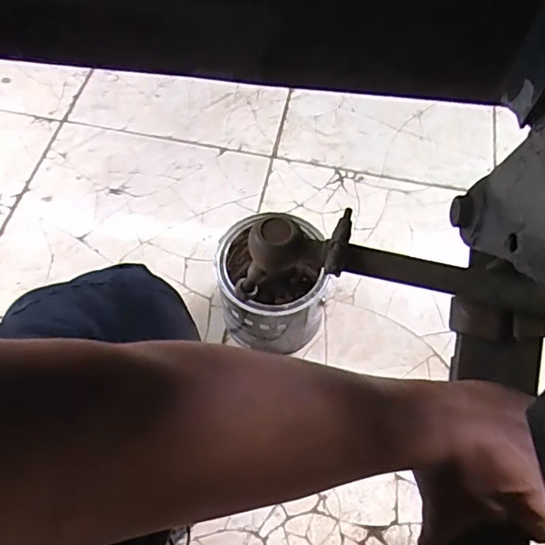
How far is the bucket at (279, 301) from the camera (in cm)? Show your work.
Opposite edges: (271, 212), (271, 352)
Real size ~ 19.7 cm
Apparent size = 352 - 212 = 140 px
Focal length ~ 520 px
Depth = focal length * real size / apparent size = 520 * 19.7 / 140 = 73.2 cm
